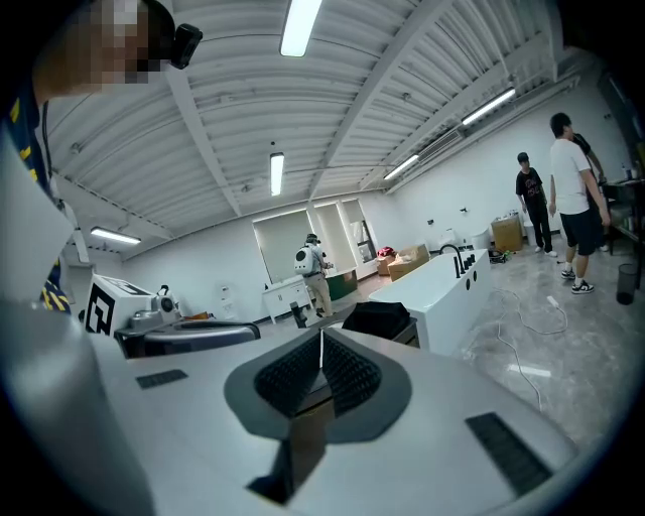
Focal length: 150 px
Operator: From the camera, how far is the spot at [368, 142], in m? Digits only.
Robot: 2.569
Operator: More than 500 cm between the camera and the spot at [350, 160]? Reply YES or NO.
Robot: NO
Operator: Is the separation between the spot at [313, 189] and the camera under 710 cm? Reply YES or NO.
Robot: YES
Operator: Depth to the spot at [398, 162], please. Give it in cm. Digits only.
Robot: 360.4
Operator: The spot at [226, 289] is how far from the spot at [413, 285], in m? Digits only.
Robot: 3.696
